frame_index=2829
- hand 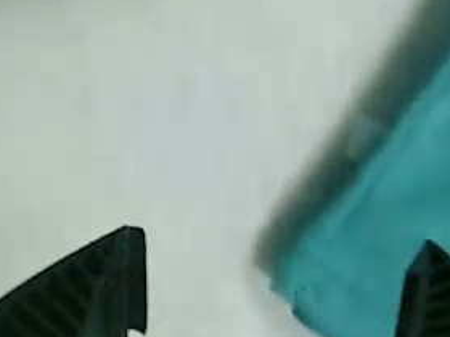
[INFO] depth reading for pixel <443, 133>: 21.6 cm.
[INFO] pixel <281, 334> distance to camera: 23.2 cm.
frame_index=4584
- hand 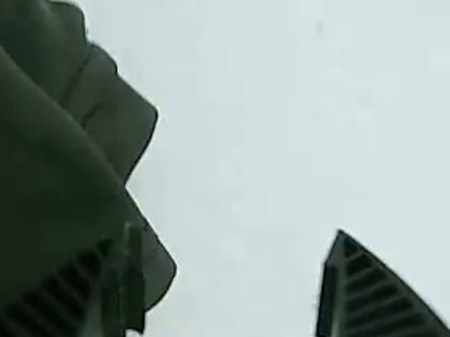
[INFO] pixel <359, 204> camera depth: 24.0 cm.
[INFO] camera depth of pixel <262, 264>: 23.5 cm.
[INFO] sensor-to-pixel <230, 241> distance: 23.3 cm.
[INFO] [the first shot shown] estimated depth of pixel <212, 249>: 22.2 cm.
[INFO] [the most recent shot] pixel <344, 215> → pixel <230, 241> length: 3.9 cm.
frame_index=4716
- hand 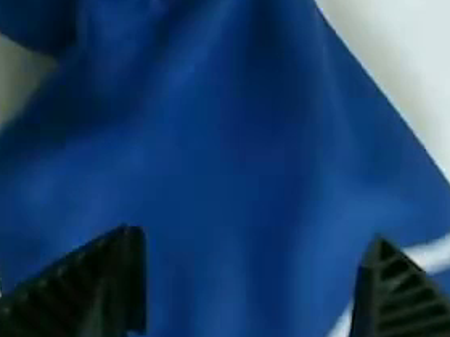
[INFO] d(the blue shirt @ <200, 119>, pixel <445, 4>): 7.3 cm.
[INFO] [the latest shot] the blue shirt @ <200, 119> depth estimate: 18.8 cm.
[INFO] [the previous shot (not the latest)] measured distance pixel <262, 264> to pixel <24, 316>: 13.8 cm.
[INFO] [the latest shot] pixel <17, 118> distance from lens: 17.7 cm.
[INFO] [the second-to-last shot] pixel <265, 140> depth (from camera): 23.2 cm.
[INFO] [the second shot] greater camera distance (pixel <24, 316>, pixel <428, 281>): Pixel <428, 281>.
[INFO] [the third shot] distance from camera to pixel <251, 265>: 19.5 cm.
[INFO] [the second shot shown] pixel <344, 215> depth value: 23.9 cm.
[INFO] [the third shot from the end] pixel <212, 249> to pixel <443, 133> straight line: 7.6 cm.
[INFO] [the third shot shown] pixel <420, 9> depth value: 19.6 cm.
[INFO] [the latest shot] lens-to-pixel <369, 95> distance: 19.6 cm.
